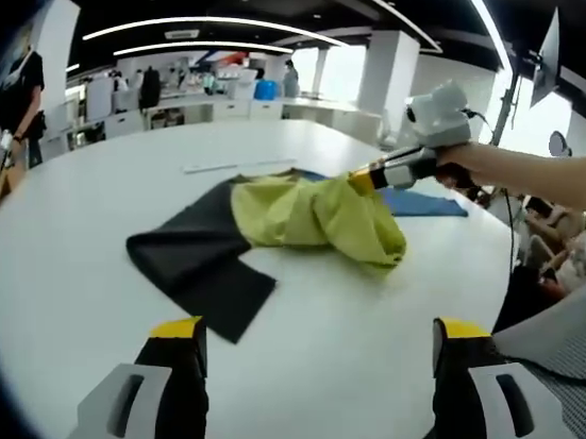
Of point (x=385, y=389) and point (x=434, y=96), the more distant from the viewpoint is point (x=434, y=96).
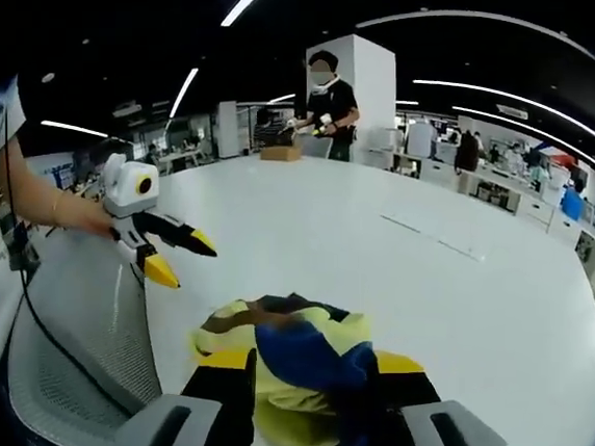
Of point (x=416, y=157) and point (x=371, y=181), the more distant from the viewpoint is point (x=416, y=157).
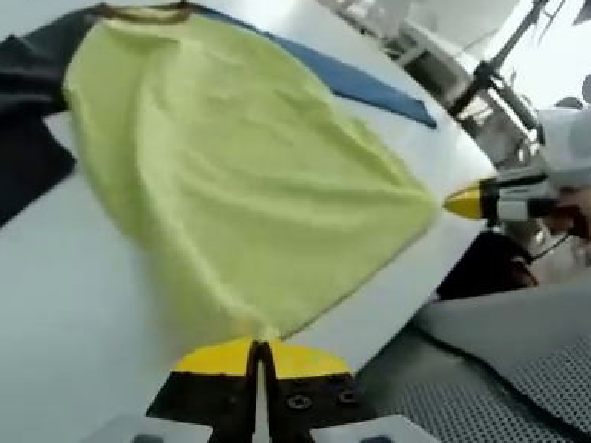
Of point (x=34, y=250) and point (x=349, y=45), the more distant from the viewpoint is point (x=349, y=45).
